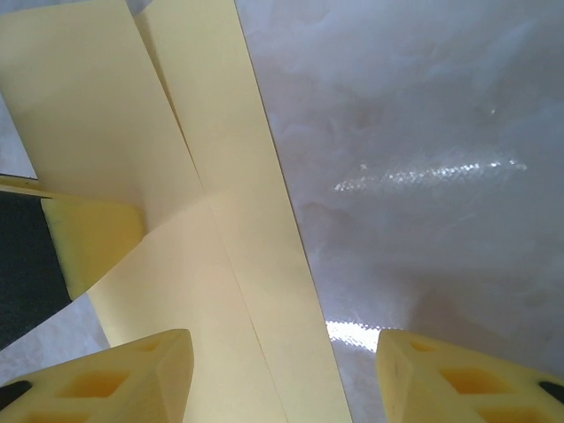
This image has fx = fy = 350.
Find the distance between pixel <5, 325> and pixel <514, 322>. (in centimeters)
around 13.3 centimeters

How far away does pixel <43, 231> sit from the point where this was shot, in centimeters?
around 10.0 centimeters

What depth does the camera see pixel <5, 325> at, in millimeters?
around 96 millimeters

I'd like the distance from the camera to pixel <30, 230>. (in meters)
around 0.098 meters

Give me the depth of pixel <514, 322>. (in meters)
around 0.081 meters

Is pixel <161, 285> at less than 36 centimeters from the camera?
yes

